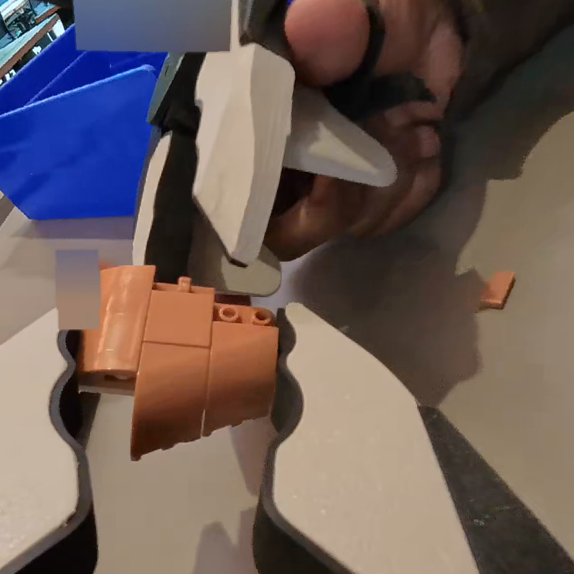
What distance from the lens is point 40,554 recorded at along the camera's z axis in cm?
5.7

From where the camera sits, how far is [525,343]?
7.65 inches

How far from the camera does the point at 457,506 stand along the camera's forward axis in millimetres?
77

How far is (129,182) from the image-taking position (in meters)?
0.35

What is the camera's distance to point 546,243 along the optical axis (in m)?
0.23

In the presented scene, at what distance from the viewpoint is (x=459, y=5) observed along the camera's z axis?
243 mm

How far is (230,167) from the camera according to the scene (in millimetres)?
125

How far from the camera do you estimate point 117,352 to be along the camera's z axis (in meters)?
0.11
